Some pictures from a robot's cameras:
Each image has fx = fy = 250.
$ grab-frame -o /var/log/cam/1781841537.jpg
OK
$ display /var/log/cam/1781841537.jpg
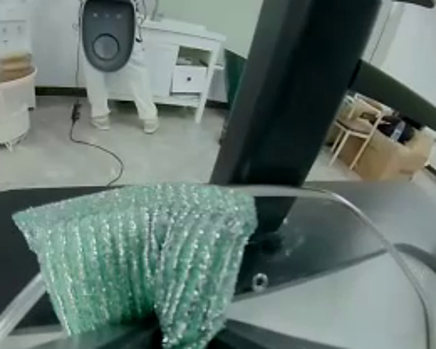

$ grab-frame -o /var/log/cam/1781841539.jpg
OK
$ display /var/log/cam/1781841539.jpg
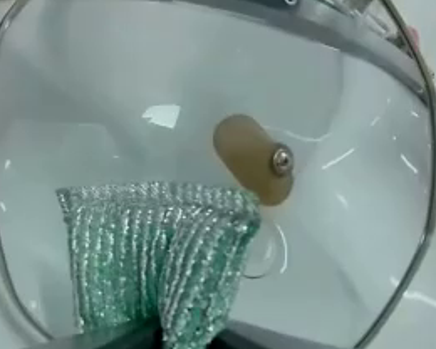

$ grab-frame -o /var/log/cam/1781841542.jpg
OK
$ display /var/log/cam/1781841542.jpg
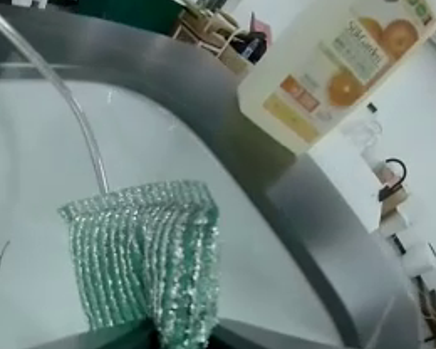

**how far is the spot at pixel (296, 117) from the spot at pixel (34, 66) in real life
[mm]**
227 mm.

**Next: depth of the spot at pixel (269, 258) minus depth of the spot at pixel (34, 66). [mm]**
62 mm.

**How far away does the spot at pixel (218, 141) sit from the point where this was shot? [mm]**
206 mm.

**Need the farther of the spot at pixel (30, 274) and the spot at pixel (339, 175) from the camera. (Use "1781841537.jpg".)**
The spot at pixel (339, 175).

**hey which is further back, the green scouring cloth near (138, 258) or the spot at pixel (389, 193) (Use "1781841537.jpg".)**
The spot at pixel (389, 193).

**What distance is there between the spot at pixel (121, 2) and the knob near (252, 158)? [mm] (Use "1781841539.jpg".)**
115 mm.

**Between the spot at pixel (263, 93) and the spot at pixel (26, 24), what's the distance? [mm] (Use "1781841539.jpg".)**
165 mm.

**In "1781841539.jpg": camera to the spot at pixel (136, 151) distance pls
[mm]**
157 mm.

